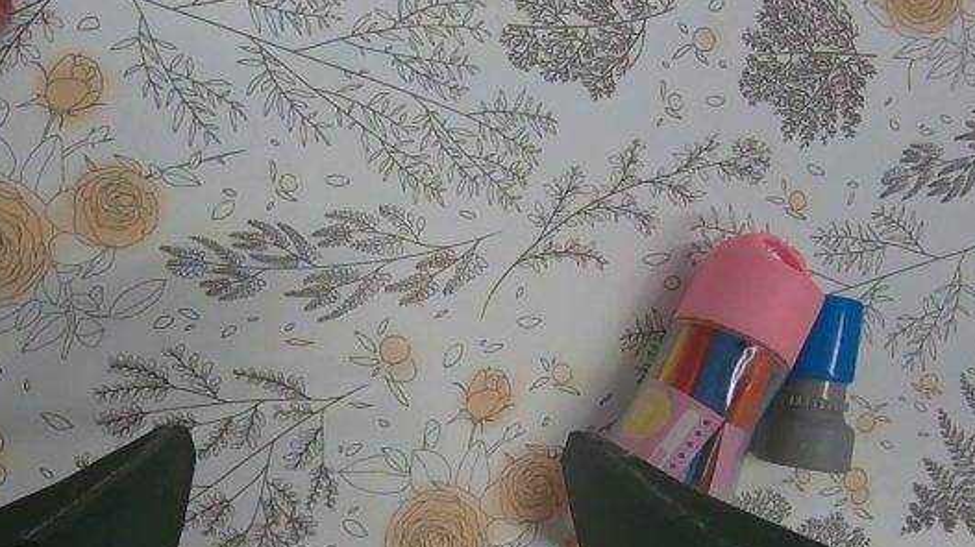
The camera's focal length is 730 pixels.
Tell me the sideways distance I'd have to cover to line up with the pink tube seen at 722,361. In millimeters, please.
right: 114 mm
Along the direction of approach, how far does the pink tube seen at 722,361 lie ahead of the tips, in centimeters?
7.2 cm
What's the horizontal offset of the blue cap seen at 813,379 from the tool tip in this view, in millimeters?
right: 157 mm
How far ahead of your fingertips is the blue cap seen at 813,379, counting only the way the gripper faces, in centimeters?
8.0 cm
